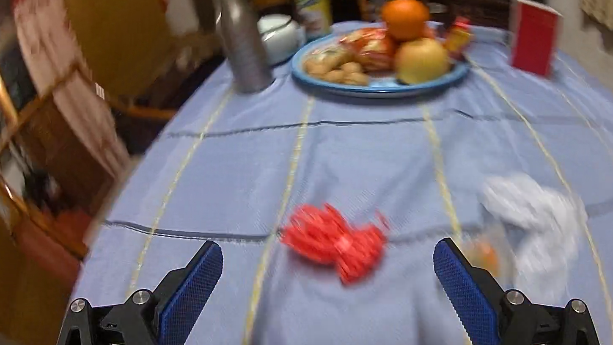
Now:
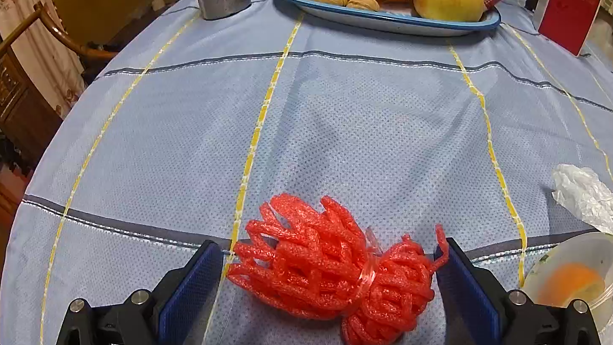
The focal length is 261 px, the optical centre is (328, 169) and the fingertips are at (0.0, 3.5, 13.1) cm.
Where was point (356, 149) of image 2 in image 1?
[350, 184]
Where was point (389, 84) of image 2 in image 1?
[374, 140]
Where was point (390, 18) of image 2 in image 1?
[375, 90]
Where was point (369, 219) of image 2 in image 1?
[354, 220]
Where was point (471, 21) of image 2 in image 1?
[438, 78]
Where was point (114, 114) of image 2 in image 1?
[184, 166]
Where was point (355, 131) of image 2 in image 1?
[350, 174]
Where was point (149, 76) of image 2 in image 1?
[207, 140]
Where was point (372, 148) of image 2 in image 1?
[359, 183]
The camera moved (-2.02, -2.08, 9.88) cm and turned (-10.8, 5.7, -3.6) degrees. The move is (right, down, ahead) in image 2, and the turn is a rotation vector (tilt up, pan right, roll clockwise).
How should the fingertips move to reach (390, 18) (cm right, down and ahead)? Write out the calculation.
Same point in image 1: (375, 90)
Lens distortion: too large to triangulate
Depth ≈ 20.1 cm
Right of the camera ≈ 5.5 cm
Down from the camera ≈ -13.5 cm
From the fingertips = (right, down, depth) − fingertips = (5.5, -13.5, 20.1) − (0.0, 3.5, 13.1) = (5.5, -17.0, 7.0) cm
Would closing now pinch that exact spot? no
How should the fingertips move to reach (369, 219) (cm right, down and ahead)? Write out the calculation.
Same point in image 1: (354, 220)
Lens distortion: small
With the camera's turn undone = (354, 220) rotated by (10.8, -5.7, 3.6) degrees = (326, 171)
Disparity in y = 171 − 219 = -48 px
Pixels from centre = 171 − 169 = 2 px
Depth = (focal length × move down − pixels from centre × move ahead) ÷ disparity = (261 × (-2.08) − 2 × 9.88) ÷ (-48) = (-542.88 − 19.76) ÷ (-48) = -562.64 ÷ (-48) = 11.7 cm
Right of the camera = (x − centre x) × depth ÷ focal length = (369 − 328) × 11.7 ÷ 261 = 1.8 cm
Down from the camera = (y − centre y) × depth ÷ focal length = (219 − 169) × 11.7 ÷ 261 = 2.2 cm
From the fingertips = (right, down, depth) − fingertips = (1.8, 2.2, 11.7) − (0.0, 3.5, 13.1) = (1.8, -1.3, -1.4) cm
Would closing now pinch that exact spot? maybe
